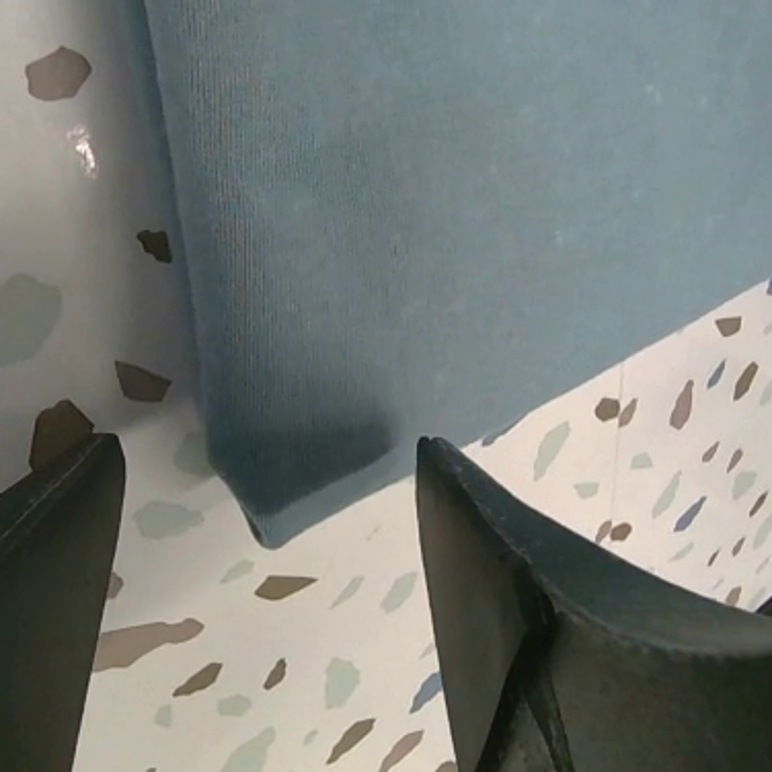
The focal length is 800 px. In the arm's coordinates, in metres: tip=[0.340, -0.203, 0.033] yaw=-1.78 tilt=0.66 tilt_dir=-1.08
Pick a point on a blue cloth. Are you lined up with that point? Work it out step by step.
Blue cloth: at (510, 91)
Where the gripper would land, going straight down: (258, 442)
Offset right in the image ≈ 0.056 m
Offset up in the image ≈ 0.060 m
Image right, in the arm's axes = (cos(yaw), sin(yaw)) = (cos(-1.78), sin(-1.78)) = (-0.208, -0.978)
Image up, in the arm's axes = (-sin(yaw), cos(yaw)) = (0.978, -0.208)
Move = offset right × image right + offset up × image up = 0.056 × (-0.208, -0.978) + 0.060 × (0.978, -0.208) = (0.047, -0.067) m
Goal = tip + move = (0.340, -0.203) + (0.047, -0.067) = (0.387, -0.270) m
Length of the move = √(0.047² + (-0.067)²) = 0.082 m
Lined up (within 0.02 m)? 0.082 ≥ 0.02, so no
